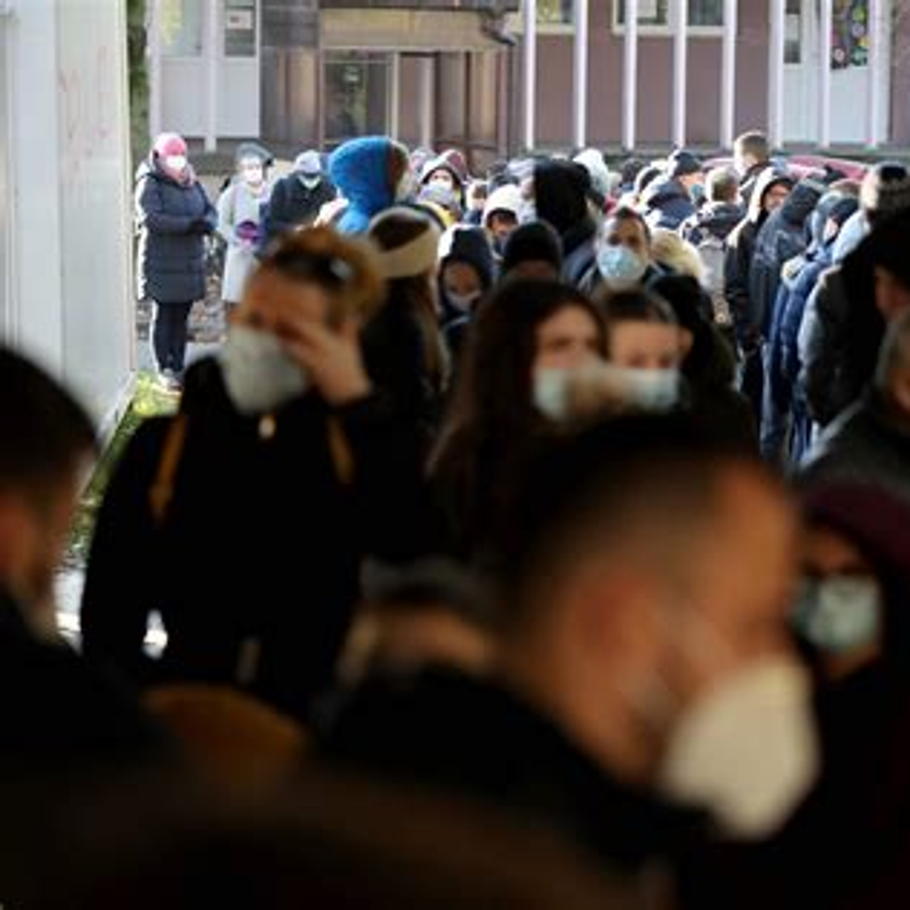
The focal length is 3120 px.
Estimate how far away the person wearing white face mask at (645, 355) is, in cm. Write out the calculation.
Opposite edges: (633, 287), (656, 409)
Physical size ~ 28.8 cm
Size in pixels = sqrt((656 - 633)**2 + (409 - 287)**2) = 124 px
Depth = focal length * physical size / size in pixels = 3120 * 28.8 / 124 = 724.6 cm
